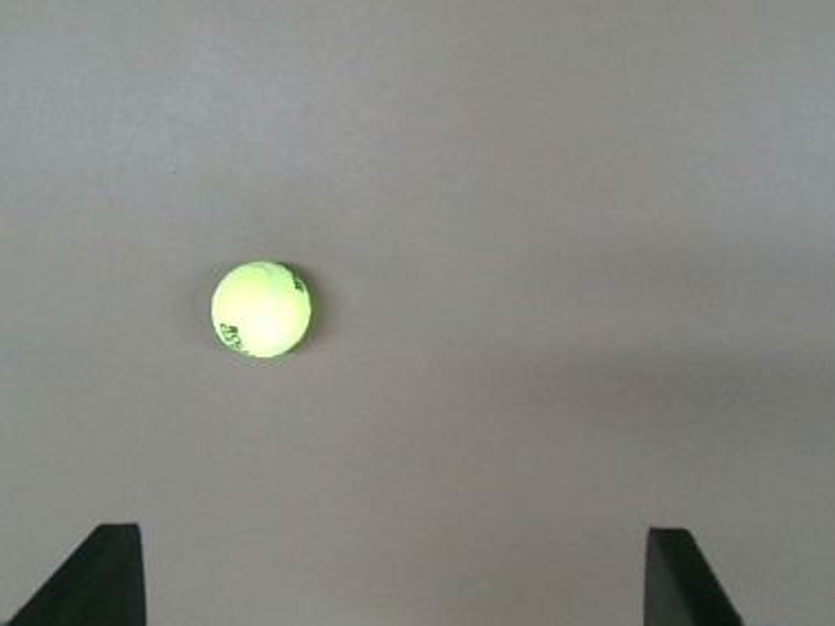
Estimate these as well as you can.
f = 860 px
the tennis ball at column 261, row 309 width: 2.6 in.
